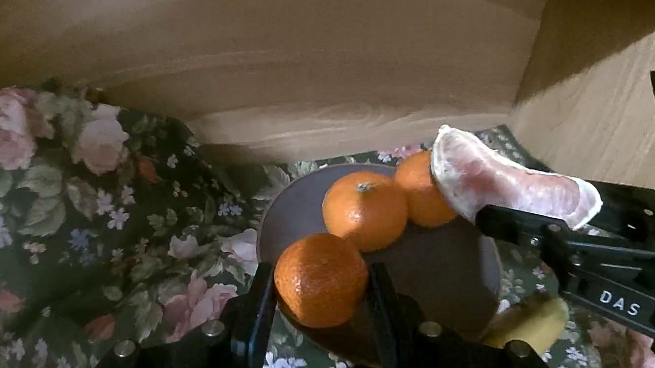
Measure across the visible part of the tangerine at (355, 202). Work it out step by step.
Actual span ≈ 6.2 cm
Opposite edges: (330, 187), (403, 230)
Span in pixels = √((403 − 330)² + (230 − 187)²) = 85 px
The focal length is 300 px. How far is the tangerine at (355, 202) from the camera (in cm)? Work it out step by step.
Distance = focal length × actual span ÷ span in pixels = 300 × 6.2 ÷ 85 = 21.9 cm
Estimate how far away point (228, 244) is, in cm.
22.5
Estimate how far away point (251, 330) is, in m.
0.08
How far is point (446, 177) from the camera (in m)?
0.16
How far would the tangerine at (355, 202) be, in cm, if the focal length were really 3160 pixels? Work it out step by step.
Distance = focal length × actual span ÷ span in pixels = 3160 × 6.2 ÷ 85 = 230.5 cm
